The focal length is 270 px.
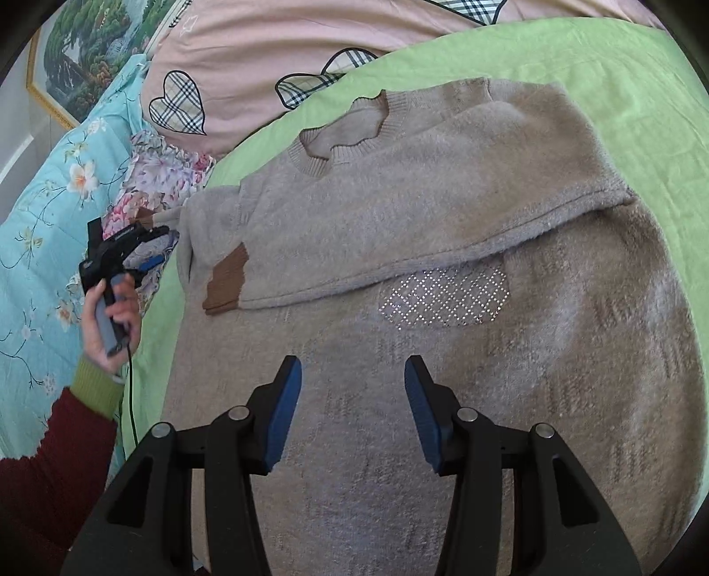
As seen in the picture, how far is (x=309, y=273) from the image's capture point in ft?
0.744

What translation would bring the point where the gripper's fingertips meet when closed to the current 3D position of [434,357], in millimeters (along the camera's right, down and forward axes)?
(45, 0, 18)

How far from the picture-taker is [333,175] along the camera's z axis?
0.248m

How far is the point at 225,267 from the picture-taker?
32.0 cm

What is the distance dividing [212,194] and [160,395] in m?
0.300

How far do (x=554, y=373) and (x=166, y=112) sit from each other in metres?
0.788

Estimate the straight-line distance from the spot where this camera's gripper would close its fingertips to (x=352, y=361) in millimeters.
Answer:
42

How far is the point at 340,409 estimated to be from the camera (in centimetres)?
15.9

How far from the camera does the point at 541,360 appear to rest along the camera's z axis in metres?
0.107

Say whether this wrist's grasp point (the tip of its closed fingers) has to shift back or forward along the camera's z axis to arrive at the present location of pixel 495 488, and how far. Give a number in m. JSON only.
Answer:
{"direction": "back", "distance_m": 0.083}

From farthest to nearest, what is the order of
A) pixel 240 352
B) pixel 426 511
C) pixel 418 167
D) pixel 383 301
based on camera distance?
pixel 240 352 → pixel 418 167 → pixel 383 301 → pixel 426 511

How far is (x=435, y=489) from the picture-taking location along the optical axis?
10.7 cm

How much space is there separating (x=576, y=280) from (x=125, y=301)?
0.471m

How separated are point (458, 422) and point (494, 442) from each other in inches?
0.53

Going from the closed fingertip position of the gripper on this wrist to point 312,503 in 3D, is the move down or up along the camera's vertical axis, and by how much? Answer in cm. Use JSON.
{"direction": "down", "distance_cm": 9.2}

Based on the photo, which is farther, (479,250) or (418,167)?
(418,167)

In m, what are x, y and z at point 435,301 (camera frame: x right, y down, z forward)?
(0.050, 0.004, 0.160)

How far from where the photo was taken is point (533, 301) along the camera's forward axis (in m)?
0.123

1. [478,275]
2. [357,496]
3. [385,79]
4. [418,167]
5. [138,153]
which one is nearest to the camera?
[357,496]

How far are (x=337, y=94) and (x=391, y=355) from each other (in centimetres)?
39.6

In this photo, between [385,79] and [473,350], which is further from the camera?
[385,79]

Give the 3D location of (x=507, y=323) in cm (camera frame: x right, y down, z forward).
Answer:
(8.3, 1.6, 12.9)

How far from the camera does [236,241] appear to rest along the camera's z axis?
333 millimetres

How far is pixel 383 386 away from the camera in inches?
6.06

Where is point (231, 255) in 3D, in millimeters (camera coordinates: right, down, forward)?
(-154, -49, 326)

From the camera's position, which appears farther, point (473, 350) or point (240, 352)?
point (240, 352)

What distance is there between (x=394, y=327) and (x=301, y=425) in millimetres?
90
